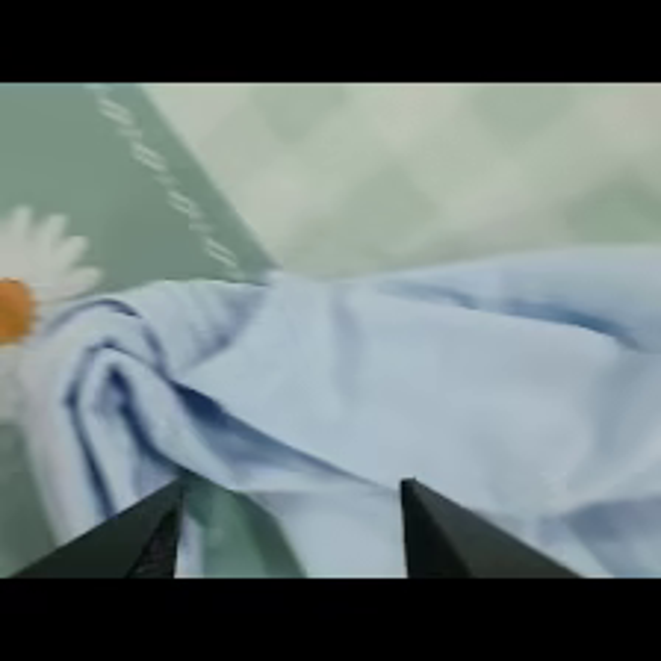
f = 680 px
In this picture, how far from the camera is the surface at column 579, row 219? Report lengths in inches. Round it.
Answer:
13 in
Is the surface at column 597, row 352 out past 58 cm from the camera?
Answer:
No
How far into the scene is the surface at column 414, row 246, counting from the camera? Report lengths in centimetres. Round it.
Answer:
34 cm
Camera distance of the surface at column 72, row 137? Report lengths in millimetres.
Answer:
380 mm
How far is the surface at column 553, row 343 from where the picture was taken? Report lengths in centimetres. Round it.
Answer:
33 cm
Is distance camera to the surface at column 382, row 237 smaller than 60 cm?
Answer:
Yes
